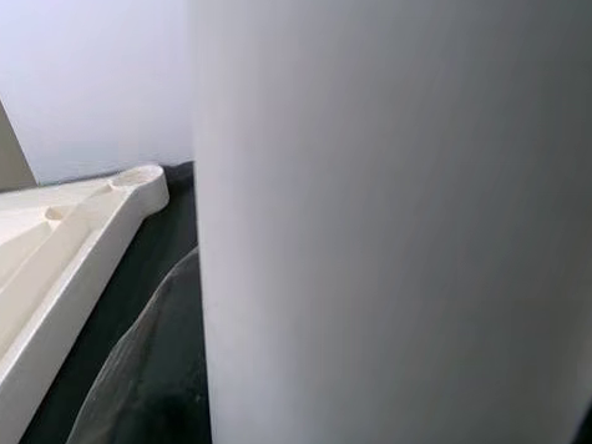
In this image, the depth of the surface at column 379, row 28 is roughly 4.1cm.
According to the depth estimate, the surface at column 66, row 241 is 44.9cm from the camera.
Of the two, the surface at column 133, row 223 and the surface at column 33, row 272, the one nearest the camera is the surface at column 33, row 272.
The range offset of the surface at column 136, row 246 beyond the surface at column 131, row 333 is 40.2cm.
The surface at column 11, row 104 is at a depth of 58.2cm.
